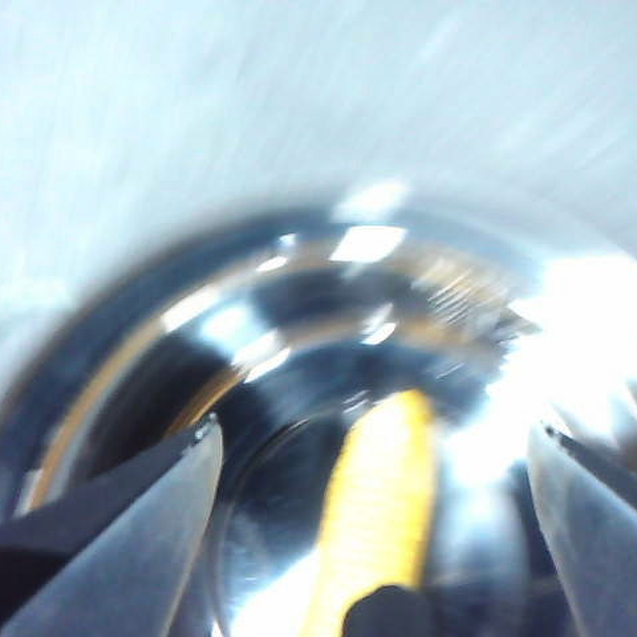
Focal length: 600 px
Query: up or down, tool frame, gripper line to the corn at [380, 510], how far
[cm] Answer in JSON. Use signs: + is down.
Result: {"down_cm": 9.5}
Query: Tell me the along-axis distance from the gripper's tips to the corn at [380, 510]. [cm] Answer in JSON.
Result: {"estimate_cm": 10.1}
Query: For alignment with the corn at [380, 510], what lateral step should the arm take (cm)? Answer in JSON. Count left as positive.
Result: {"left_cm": 0.2}
